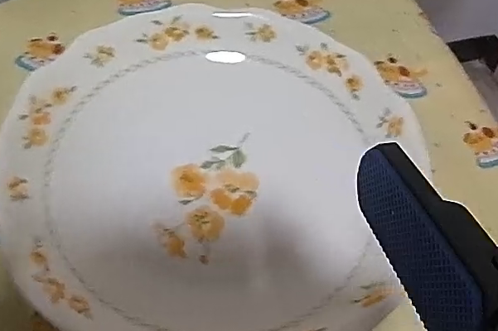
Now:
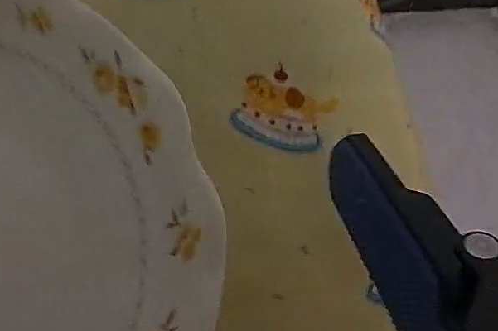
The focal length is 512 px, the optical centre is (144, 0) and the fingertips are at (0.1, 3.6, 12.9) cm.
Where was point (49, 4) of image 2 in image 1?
[272, 22]
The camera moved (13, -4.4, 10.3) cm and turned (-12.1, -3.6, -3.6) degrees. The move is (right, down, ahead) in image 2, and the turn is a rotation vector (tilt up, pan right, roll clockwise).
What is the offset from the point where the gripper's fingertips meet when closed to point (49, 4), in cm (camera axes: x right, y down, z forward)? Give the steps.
In image 1: (272, 22)
Lens distortion: small
Without the rotation = (272, 22) rotated by (12.1, 3.6, 3.6) degrees = (310, -78)
Shift in x = 310 - 49 = 261 px
Pixels from centre = 310 - 144 = 166 px
Depth = (focal length · move right - pixels from centre · move ahead) / shift = (512 · 13 - 166 · 10.3) / 261 = (6656 - 1709.8) / 261 = 4946.2 / 261 = 19.0 cm
Right of the camera = (x - centre x) · depth / focal length = (49 - 144) · 19.0 / 512 = -3.5 cm
Down from the camera = (y - centre y) · depth / focal length = (4 - 0) · 19.0 / 512 = 0.1 cm
From the fingertips = (right, down, depth) - fingertips = (-3.5, 0.1, 19.0) - (0.1, 3.6, 12.9) = (-3.6, -3.5, 6.1) cm
Would closing now pinch that exact spot? no
